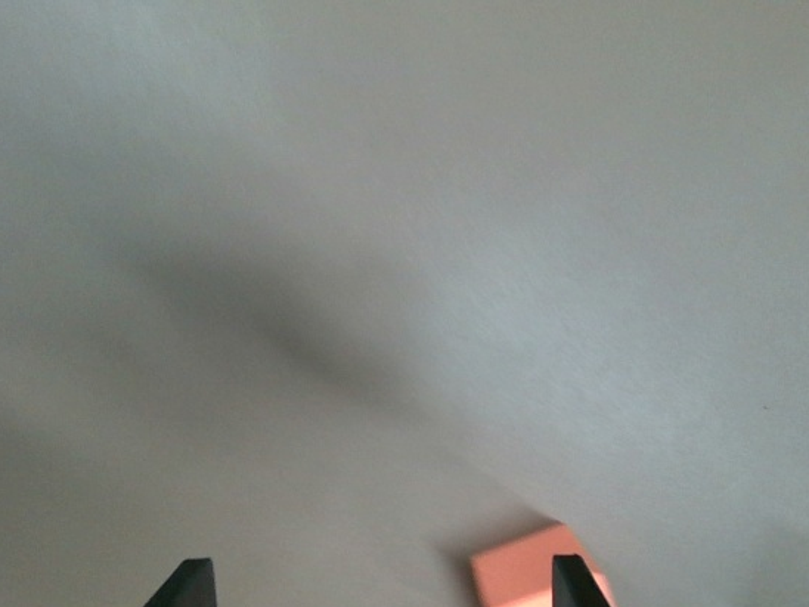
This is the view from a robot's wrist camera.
To touch the salmon-pink block at pixel [530, 606], the robot must shift its gripper 6.4 centimetres to the right, 7.3 centimetres down and 10.3 centimetres forward.
